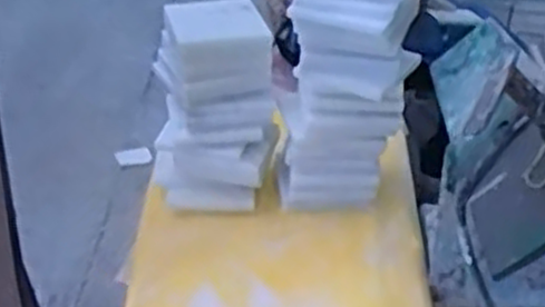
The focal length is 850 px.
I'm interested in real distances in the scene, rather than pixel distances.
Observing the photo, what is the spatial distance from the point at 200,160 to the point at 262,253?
0.450 ft

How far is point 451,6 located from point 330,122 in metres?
1.17

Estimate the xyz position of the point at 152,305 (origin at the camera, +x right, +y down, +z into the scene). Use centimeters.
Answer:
(-12.5, 15.8, 87.9)

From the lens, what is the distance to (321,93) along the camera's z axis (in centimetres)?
89.9

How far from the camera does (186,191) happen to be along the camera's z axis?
1.01 meters

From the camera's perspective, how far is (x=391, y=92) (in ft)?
2.93

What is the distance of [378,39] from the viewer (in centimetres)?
85.6

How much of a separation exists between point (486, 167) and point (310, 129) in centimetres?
24.5

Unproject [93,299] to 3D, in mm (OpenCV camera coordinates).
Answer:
(-443, 362, 2091)

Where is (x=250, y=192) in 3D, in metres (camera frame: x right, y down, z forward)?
(-0.026, 0.047, 1.012)

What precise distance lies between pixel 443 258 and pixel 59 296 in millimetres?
1390

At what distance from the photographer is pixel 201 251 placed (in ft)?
3.15

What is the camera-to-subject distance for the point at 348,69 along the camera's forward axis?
0.88 m

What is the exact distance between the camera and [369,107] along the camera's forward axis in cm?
90.7

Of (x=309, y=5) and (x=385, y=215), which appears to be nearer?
(x=309, y=5)

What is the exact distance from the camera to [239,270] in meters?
0.92

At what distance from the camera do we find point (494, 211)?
709 mm

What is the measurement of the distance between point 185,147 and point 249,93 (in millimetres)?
95

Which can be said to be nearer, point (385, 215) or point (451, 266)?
point (451, 266)

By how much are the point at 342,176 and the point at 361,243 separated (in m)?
0.08
